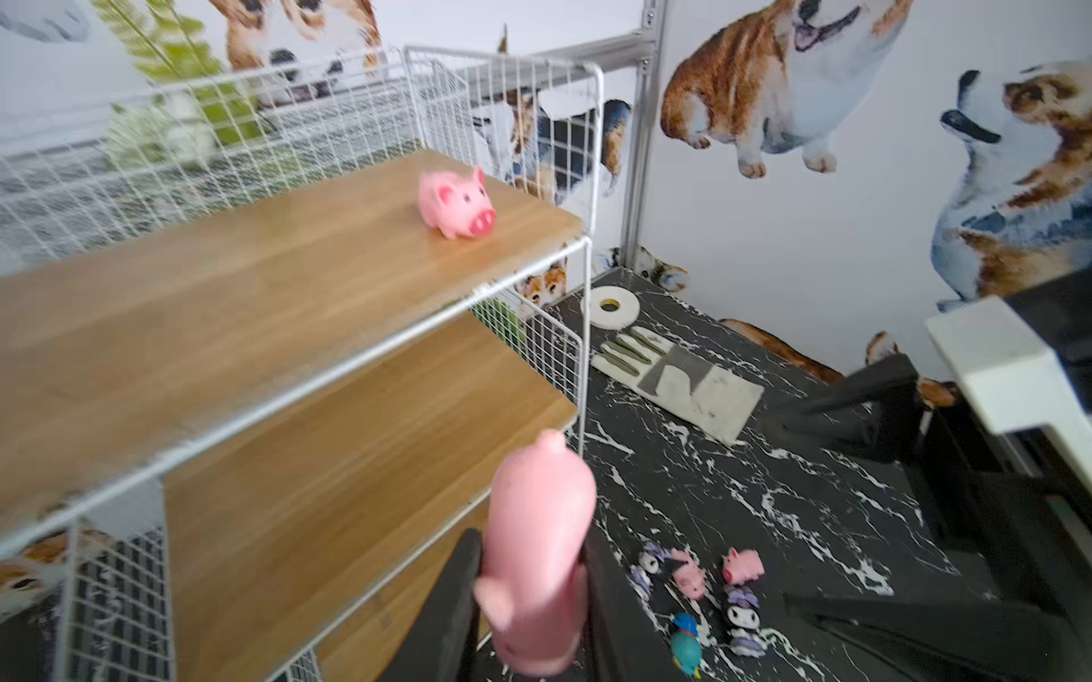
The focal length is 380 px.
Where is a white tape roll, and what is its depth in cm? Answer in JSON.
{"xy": [612, 296], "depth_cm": 82.1}
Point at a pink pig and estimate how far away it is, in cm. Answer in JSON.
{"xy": [532, 581], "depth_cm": 7.6}
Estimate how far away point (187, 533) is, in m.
0.27
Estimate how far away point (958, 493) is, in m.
0.16
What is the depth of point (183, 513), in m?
0.28
